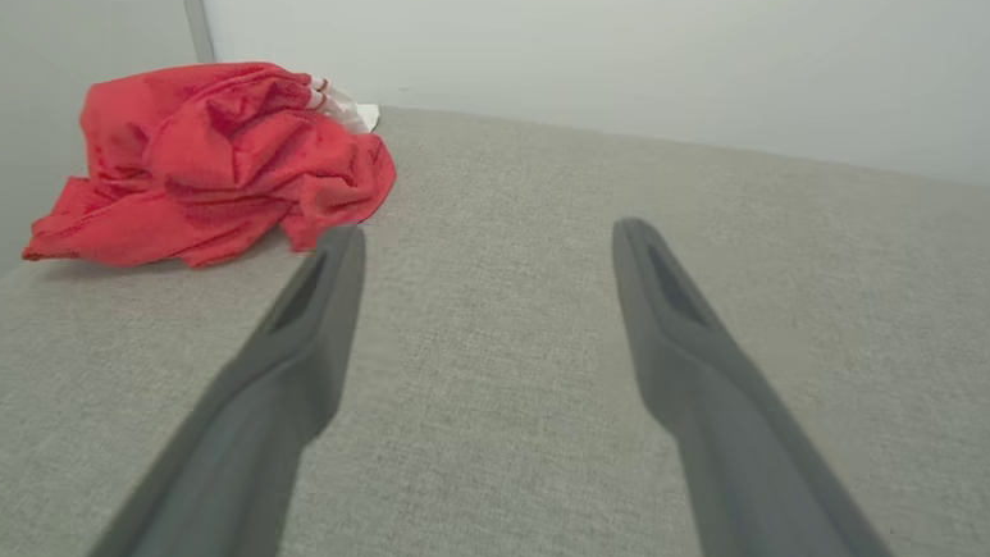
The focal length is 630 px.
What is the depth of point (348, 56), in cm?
78.5
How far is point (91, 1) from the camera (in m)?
0.652
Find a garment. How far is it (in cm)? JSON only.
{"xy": [222, 156], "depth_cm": 31.0}
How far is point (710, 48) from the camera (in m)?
0.659
